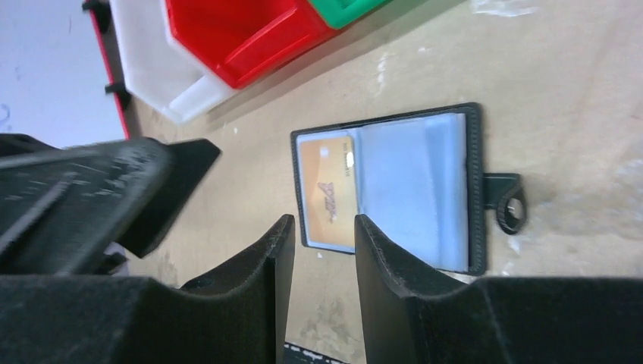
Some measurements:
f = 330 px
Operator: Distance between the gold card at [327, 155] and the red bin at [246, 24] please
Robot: Approximately 0.142m.
